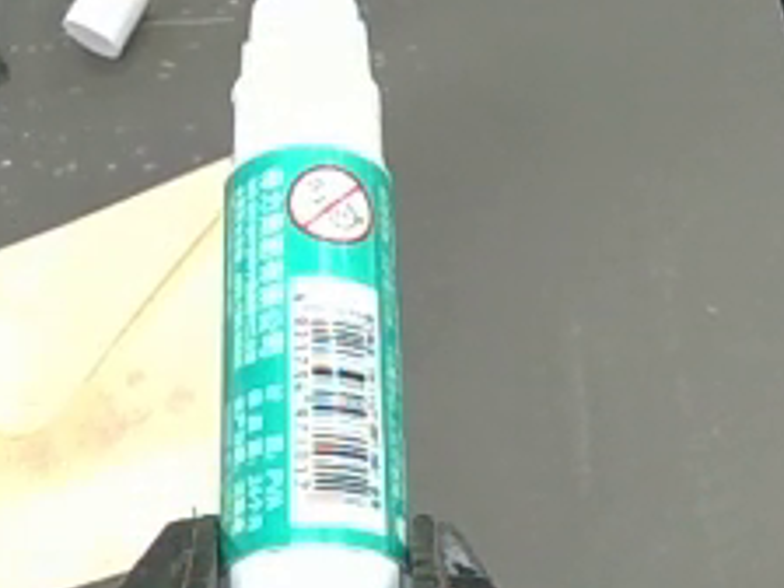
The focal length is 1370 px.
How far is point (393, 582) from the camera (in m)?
0.134
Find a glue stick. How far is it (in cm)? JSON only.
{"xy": [309, 344], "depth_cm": 14.0}
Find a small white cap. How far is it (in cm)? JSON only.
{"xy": [106, 12], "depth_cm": 42.1}
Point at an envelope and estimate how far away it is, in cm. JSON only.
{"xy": [5, 414], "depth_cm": 39.9}
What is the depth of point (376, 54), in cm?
40.2
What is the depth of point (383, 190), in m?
0.157
